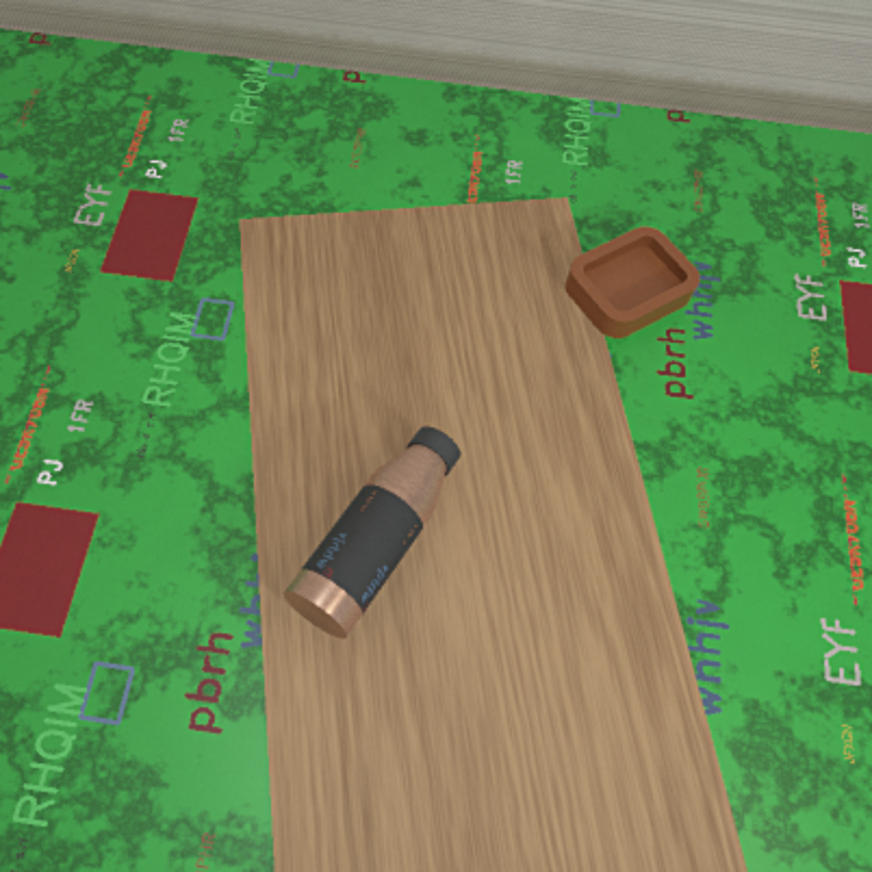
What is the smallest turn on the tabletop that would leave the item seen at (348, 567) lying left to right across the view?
around 58 deg

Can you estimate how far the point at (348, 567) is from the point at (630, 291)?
around 0.289 m

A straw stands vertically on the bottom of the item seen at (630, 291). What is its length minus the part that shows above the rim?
around 0.010 m

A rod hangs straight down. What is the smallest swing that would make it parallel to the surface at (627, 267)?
around 89 deg

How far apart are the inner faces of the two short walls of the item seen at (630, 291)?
around 0.061 m

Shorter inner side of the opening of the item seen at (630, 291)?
around 0.045 m

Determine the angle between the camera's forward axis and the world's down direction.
around 30 deg

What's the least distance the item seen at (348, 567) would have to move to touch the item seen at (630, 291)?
around 0.148 m

